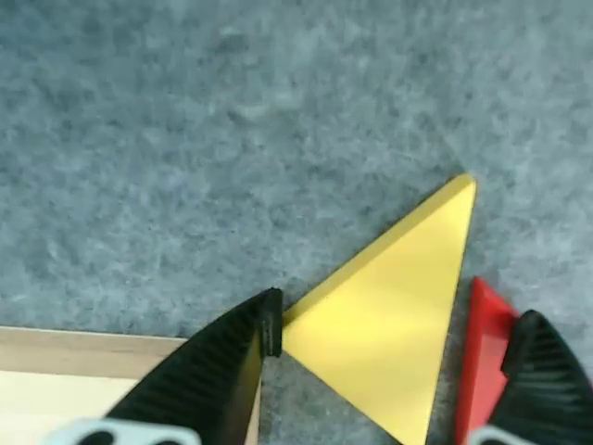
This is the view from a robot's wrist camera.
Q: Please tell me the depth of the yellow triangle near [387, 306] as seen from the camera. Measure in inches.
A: 4.5 in
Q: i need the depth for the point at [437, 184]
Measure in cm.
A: 10.8 cm
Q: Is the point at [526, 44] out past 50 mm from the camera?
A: yes
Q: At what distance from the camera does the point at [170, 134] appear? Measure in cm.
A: 10.4 cm
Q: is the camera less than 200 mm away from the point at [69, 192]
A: yes
